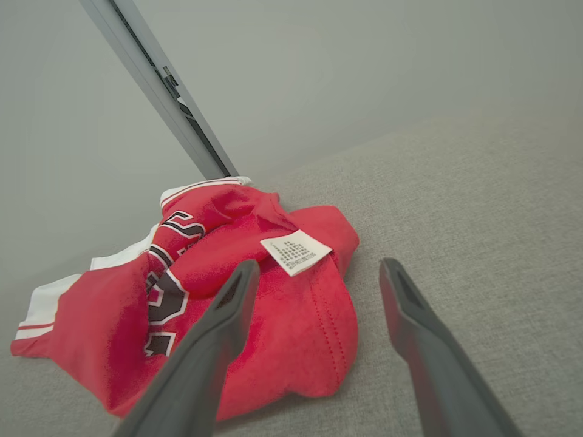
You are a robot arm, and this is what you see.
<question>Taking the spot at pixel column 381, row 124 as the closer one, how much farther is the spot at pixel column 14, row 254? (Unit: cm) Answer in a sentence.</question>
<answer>It's 23.8 cm farther away.</answer>
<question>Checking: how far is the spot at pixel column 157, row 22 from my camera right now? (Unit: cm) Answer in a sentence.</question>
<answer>The spot at pixel column 157, row 22 sits about 50.8 cm away.</answer>
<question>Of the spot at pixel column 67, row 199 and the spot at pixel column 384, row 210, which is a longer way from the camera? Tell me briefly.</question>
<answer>Farther: the spot at pixel column 67, row 199</answer>
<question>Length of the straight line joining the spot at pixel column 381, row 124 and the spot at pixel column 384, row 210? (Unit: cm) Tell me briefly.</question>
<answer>42.3 cm</answer>
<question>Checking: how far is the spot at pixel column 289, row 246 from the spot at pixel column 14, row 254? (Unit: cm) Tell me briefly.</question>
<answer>98.7 cm or so.</answer>
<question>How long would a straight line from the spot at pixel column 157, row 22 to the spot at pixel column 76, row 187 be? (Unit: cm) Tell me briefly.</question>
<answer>approx 39.7 cm</answer>
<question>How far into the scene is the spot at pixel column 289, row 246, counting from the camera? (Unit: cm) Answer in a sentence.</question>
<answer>That's 16.1 cm.</answer>
